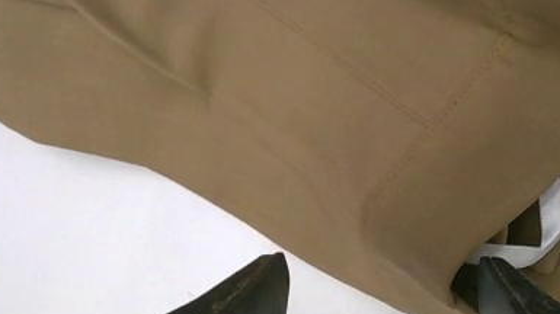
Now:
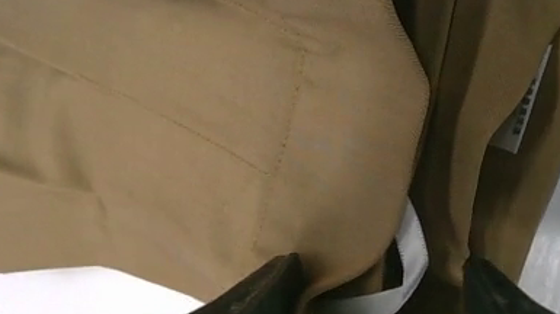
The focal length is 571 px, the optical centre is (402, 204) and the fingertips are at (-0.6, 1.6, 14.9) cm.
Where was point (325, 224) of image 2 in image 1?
[472, 173]
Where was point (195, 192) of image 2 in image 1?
[343, 122]
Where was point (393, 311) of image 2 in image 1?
[523, 265]
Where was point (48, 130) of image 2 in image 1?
[192, 26]
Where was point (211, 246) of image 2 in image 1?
[346, 169]
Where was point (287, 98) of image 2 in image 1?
[473, 66]
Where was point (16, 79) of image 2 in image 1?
out of view
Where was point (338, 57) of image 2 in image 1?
[544, 49]
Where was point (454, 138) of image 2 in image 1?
out of view
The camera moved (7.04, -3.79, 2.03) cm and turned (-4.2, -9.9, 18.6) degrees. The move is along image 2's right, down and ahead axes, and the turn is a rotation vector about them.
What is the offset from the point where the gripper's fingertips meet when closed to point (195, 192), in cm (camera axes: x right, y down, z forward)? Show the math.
Same point in image 1: (343, 122)
Lens distortion: small
With the camera's turn undone = (343, 122) rotated by (4.2, 9.9, -18.6) degrees = (410, 88)
Parallax in x = 410 - 195 = 215 px
Pixels from centre = 410 - 402 = 8 px
Depth = (focal length * move right - pixels from centre * move ahead) / parallax = (571 * 7.04 - 8 * 2.03) / 215 = (4019.84 - 16.24) / 215 = 4003.6 / 215 = 18.6 cm
Right of the camera = (x - centre x) * depth / focal length = (195 - 402) * 18.6 / 571 = -6.7 cm
Down from the camera = (y - centre y) * depth / focal length = (192 - 204) * 18.6 / 571 = -0.4 cm
Offset = (right, down, depth) - fingertips = (-6.7, -0.4, 18.6) - (-0.6, 1.6, 14.9) = (-6.1, -2.0, 3.7) cm
Between the fingers? no
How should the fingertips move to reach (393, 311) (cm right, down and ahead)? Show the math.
Same point in image 1: (523, 265)
Lens distortion: small
With the camera's turn undone = (523, 265) rotated by (4.2, 9.9, -18.6) degrees = (636, 165)
Parallax in x = 636 - 393 = 243 px
Pixels from centre = 636 - 402 = 234 px
Depth = (focal length * move right - pixels from centre * move ahead) / parallax = (571 * 7.04 - 234 * 2.03) / 243 = (4019.84 - 475.02) / 243 = 3544.82 / 243 = 14.6 cm
Right of the camera = (x - centre x) * depth / focal length = (393 - 402) * 14.6 / 571 = -0.2 cm
Down from the camera = (y - centre y) * depth / focal length = (311 - 204) * 14.6 / 571 = 2.7 cm
Offset = (right, down, depth) - fingertips = (-0.2, 2.7, 14.6) - (-0.6, 1.6, 14.9) = (0.4, 1.1, -0.3) cm
Between the fingers? yes
